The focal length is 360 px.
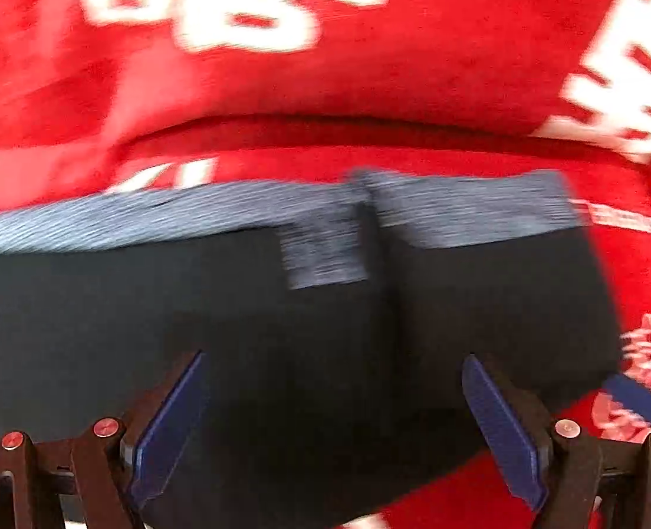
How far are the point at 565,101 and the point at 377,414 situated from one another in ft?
0.896

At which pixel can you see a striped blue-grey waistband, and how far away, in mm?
[157,214], 188 mm

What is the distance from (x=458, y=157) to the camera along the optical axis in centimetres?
26.8

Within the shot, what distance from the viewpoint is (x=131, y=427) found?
0.077m

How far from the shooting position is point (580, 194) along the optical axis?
297mm

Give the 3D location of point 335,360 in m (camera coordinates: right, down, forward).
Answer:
(0.005, 0.051, 0.191)

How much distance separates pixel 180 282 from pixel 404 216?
136 mm

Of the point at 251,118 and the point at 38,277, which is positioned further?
the point at 251,118

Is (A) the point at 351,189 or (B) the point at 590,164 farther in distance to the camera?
(B) the point at 590,164

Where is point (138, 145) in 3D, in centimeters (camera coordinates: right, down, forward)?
(-13.7, -8.6, 23.1)

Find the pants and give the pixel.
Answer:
(192, 341)

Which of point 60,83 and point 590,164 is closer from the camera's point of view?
point 60,83

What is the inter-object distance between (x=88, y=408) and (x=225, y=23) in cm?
22.1

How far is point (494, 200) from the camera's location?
23.0 cm

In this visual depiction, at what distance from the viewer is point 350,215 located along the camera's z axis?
0.703ft

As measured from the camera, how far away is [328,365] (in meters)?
0.189

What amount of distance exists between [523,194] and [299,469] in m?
0.235

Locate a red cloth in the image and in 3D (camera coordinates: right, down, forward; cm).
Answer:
(393,46), at (3.8, -12.4, 17.8)

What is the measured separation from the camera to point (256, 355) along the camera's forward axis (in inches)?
7.24

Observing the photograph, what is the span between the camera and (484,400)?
10.0 cm
